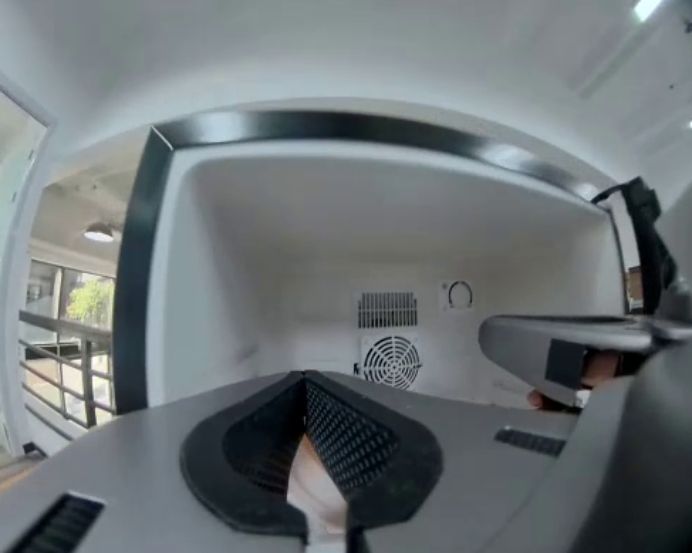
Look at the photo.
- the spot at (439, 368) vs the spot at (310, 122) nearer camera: The spot at (310, 122).
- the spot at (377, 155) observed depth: 9 centimetres.
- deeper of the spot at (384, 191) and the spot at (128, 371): The spot at (384, 191).
